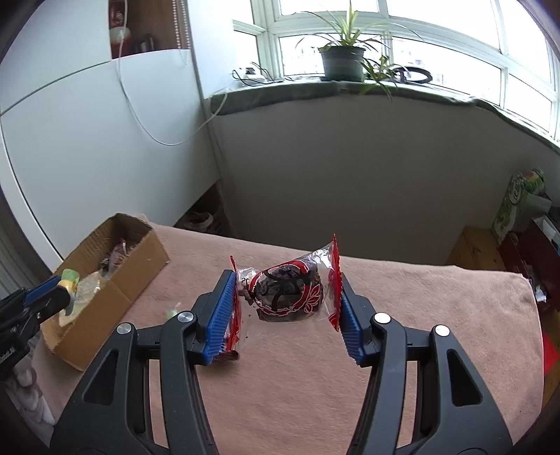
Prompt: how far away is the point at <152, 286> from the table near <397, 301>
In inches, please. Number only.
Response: 13.0

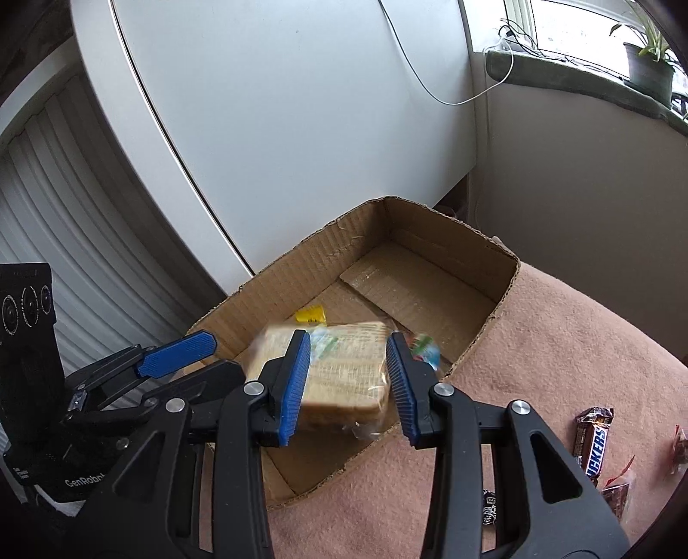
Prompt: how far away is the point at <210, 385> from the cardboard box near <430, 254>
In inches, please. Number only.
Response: 9.2

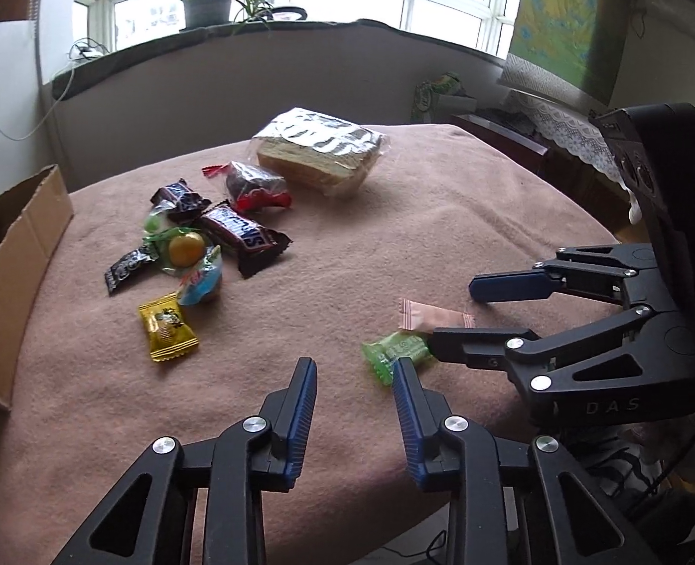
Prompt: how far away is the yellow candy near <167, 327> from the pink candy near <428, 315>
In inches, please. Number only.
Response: 5.8

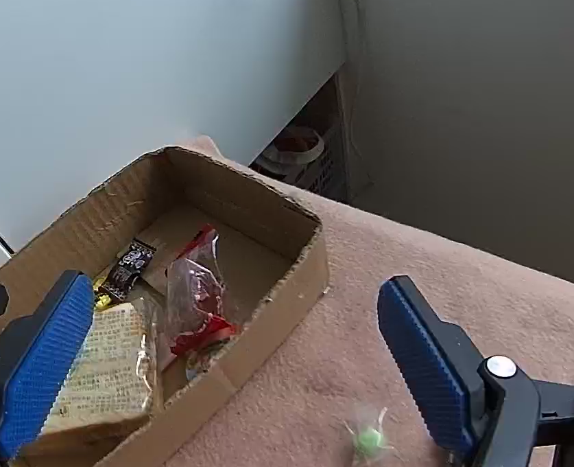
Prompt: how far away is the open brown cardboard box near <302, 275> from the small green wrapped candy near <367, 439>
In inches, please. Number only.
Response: 4.1

